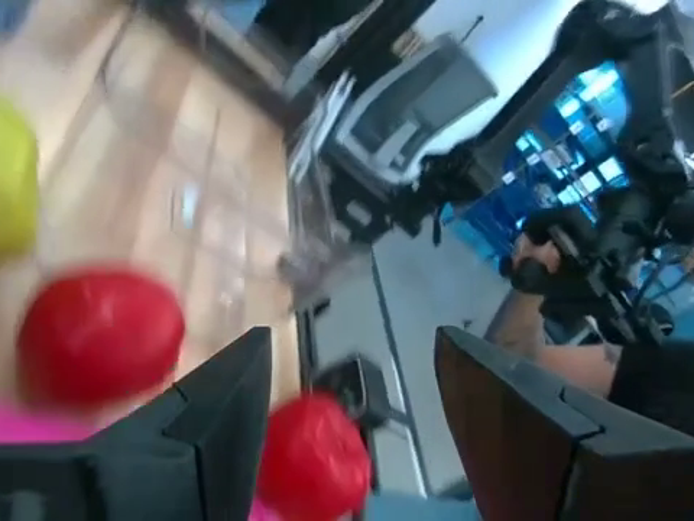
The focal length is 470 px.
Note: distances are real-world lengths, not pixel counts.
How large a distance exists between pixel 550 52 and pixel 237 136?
0.455 metres

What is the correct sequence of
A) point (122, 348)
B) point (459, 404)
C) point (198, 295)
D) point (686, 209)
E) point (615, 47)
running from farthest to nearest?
1. point (615, 47)
2. point (686, 209)
3. point (198, 295)
4. point (122, 348)
5. point (459, 404)

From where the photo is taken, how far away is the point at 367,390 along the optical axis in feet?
0.973

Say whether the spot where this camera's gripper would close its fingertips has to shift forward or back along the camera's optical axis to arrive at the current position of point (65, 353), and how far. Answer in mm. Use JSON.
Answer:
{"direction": "forward", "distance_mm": 58}

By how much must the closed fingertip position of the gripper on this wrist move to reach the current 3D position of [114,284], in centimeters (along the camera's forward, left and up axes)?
(7.2, 9.6, 1.1)

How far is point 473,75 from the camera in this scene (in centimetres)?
218.4

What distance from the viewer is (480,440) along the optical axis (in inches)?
3.35

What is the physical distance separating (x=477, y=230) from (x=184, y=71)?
15.455 ft

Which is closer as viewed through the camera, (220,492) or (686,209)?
(220,492)

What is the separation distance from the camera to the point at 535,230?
18.99 inches

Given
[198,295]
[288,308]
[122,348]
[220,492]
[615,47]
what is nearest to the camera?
[220,492]

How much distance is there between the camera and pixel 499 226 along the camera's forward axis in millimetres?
4944

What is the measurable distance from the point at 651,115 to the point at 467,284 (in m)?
3.956

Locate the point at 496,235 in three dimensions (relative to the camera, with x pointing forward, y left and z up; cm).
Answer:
(497.3, -154.4, 26.2)

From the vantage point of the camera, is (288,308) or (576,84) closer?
(288,308)

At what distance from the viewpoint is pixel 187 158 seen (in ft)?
1.301

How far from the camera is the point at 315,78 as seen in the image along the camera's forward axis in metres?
0.601

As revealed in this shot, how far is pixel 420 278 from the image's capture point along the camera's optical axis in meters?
3.485

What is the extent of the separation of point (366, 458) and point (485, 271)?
518.3 centimetres

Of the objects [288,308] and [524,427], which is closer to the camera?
[524,427]

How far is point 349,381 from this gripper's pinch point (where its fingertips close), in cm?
20.2

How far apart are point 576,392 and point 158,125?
1.312 ft

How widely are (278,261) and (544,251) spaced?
264 mm

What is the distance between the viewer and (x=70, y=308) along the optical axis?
0.559 feet

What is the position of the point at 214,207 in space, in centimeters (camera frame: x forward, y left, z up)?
(38.5, 11.1, 4.4)

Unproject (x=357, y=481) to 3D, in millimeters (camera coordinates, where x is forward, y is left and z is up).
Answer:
(231, -5, -110)

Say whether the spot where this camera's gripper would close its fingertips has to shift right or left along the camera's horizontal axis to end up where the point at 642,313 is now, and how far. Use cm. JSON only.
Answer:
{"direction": "right", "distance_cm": 27.9}
